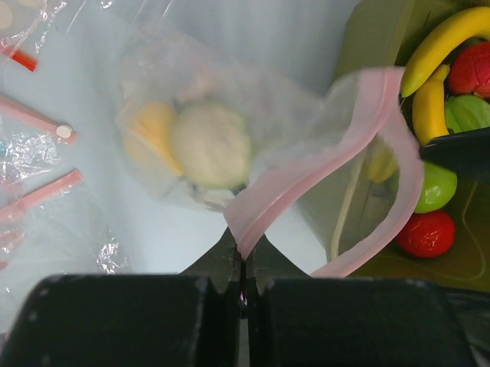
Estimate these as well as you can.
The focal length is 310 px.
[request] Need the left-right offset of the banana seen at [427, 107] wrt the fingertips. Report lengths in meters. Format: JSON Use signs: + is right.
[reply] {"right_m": 0.24}
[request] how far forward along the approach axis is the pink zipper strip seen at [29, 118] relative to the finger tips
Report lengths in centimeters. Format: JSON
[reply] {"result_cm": 20}
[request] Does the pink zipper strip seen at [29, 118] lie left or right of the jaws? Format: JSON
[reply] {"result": "left"}
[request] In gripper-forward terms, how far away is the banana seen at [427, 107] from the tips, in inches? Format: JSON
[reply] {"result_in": 9}
